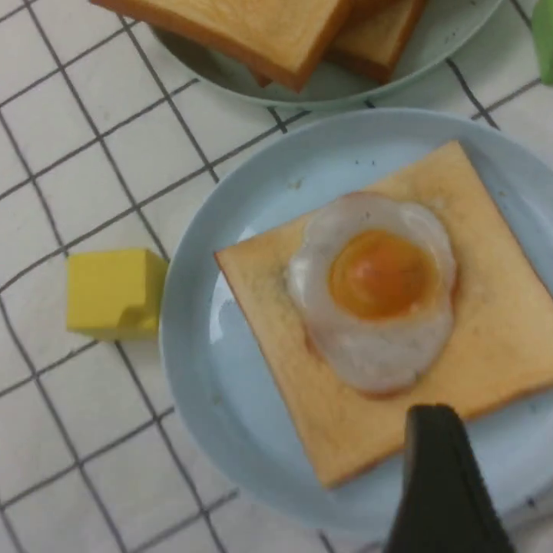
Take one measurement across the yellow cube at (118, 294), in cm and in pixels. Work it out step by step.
Real size ≈ 3.8 cm
Edge pixels: (69, 294), (161, 295)
Apparent size = √((161 − 69)² + (295 − 294)²) = 92 px
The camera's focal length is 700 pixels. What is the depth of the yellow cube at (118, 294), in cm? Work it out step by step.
Distance from the camera = focal length × real size / apparent size = 700 × 3.8 / 92 = 28.9 cm
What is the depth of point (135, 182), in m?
0.333
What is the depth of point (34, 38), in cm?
36.4
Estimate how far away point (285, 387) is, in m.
0.282
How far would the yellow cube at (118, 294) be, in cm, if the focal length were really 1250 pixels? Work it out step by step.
Distance from the camera = focal length × real size / apparent size = 1250 × 3.8 / 92 = 51.6 cm
